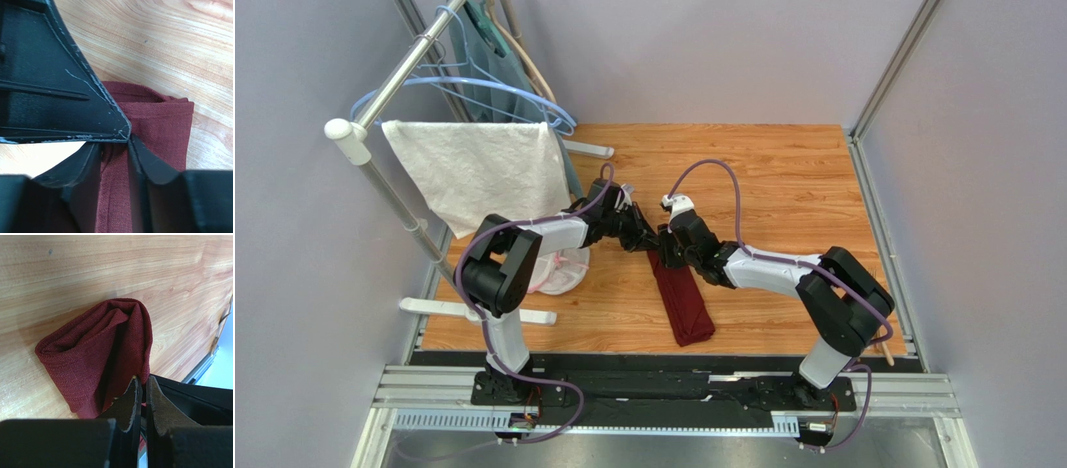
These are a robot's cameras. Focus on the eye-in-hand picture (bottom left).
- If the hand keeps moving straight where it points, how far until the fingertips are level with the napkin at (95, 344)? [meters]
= 0.018
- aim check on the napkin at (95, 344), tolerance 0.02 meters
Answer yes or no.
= No.
